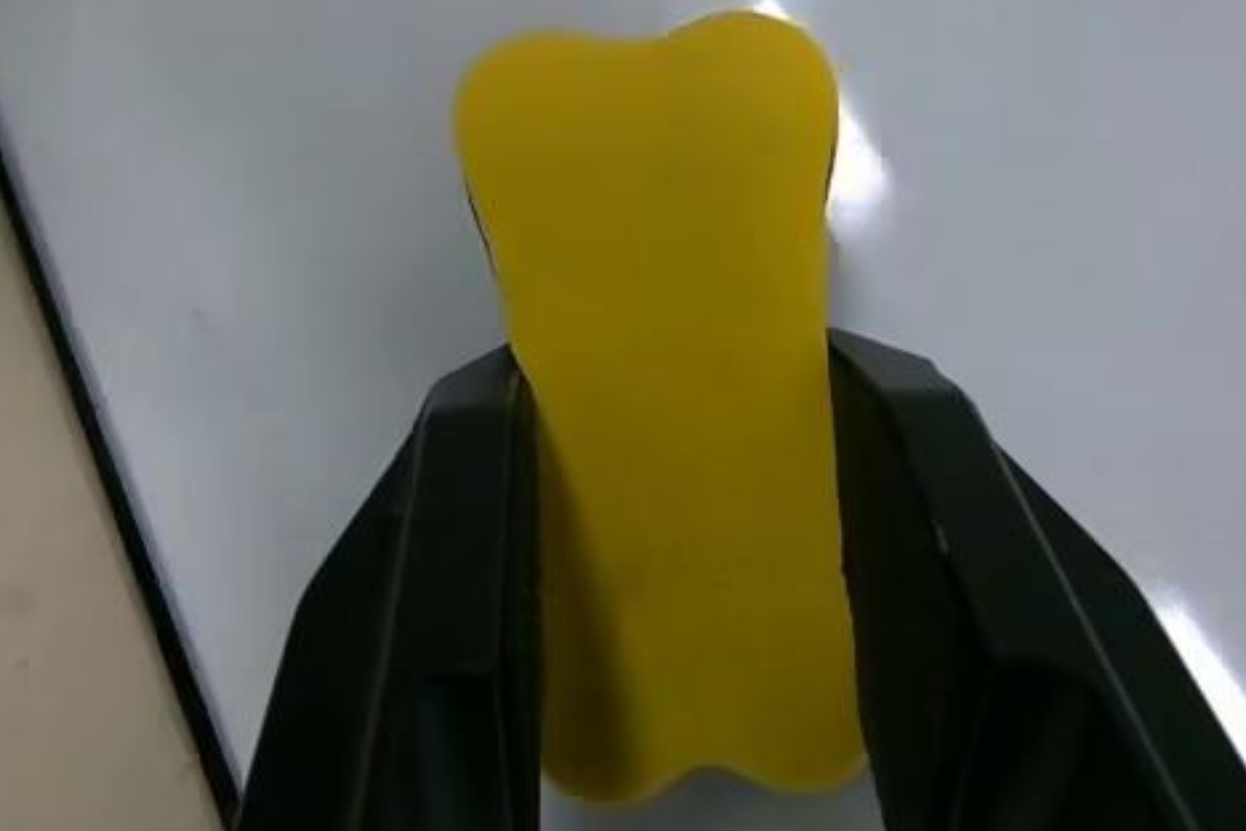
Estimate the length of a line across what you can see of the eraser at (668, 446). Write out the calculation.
Physical span ≈ 6.4 cm
Endpoints: (641, 39), (690, 770)
Span in pixels = √((690 - 641)² + (770 - 39)²) = 733 px
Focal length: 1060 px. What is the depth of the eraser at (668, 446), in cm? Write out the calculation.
Distance from the camera = focal length × physical span / span in pixels = 1060 × 6.4 / 733 = 9.3 cm
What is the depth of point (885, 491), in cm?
7.7
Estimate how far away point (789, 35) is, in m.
0.096
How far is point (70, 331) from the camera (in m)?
0.139
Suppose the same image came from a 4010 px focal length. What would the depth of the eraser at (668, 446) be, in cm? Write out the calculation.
Distance from the camera = focal length × physical span / span in pixels = 4010 × 6.4 / 733 = 35.0 cm
